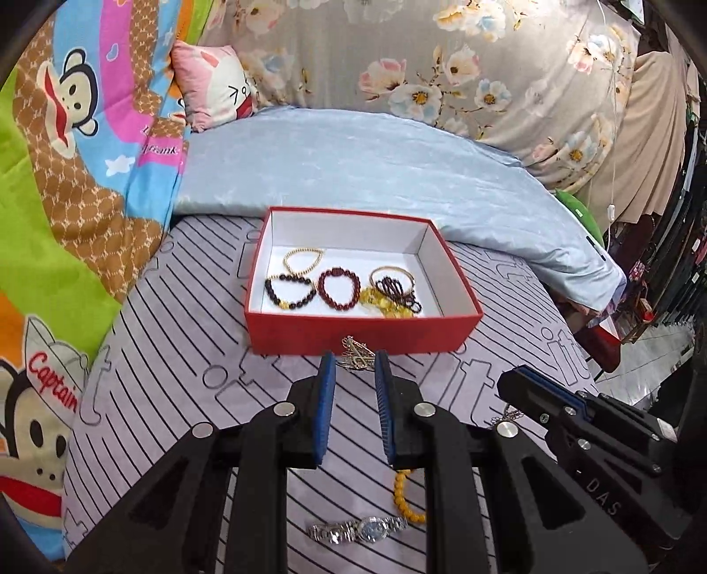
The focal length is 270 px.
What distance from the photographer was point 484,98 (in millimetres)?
850

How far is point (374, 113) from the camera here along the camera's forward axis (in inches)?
38.14

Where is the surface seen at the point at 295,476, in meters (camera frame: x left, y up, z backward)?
(0.047, -0.154, -0.178)

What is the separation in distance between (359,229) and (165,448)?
35.1 cm

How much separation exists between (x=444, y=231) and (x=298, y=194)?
255mm

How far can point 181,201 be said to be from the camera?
0.371 m

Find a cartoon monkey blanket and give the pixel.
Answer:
[66,154]

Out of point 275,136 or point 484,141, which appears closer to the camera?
point 275,136

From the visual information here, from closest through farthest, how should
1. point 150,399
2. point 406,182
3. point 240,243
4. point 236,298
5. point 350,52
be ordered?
point 150,399 → point 236,298 → point 240,243 → point 406,182 → point 350,52

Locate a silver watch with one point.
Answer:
(358, 527)

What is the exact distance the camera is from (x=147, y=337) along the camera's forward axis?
0.231 metres

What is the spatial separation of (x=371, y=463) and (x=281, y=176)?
1.541 feet

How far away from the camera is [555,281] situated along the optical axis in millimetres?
498

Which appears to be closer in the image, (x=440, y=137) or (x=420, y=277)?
(x=420, y=277)

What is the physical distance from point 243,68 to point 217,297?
105.2cm

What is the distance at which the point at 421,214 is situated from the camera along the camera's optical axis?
0.443 meters

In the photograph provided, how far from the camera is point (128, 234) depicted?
0.321 m

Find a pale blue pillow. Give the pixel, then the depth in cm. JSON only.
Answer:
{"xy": [376, 163], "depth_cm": 60.1}

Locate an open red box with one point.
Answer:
(355, 331)

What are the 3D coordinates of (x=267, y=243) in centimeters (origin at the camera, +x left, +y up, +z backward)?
(11.0, 5.5, -33.3)

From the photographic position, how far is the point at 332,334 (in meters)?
0.239

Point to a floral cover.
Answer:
(442, 58)
